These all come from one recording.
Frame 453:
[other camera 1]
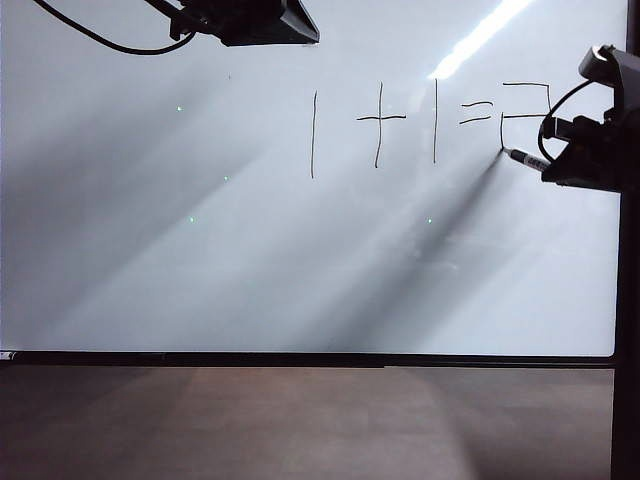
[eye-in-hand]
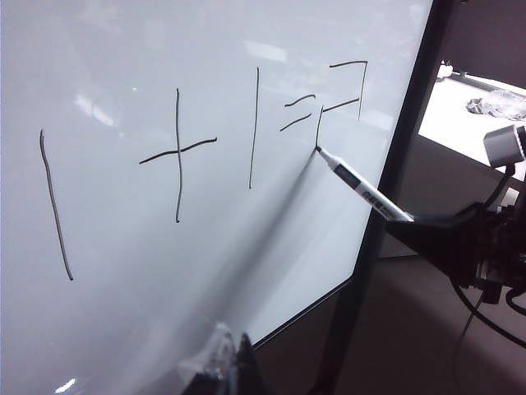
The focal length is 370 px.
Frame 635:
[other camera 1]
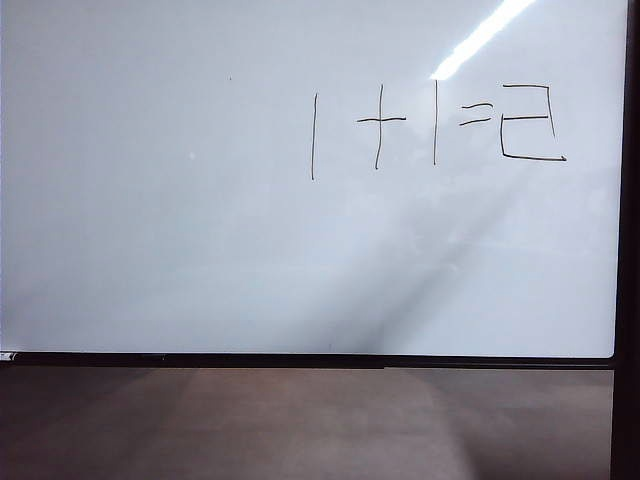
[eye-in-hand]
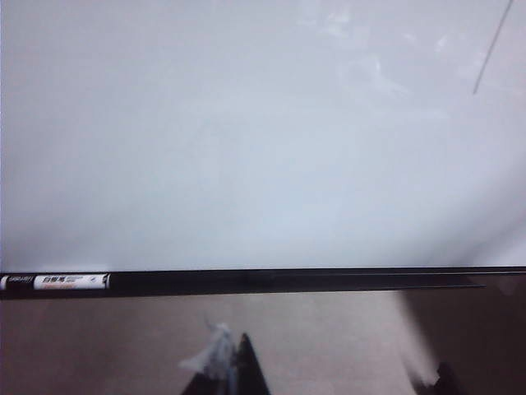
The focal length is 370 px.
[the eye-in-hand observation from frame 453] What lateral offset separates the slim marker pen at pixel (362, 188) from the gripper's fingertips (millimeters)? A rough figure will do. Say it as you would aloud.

Right: one hundred millimetres.

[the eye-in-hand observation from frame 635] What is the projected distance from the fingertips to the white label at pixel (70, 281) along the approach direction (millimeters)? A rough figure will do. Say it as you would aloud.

Two hundred forty-five millimetres.

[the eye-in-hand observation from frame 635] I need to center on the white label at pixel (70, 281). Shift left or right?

Left.

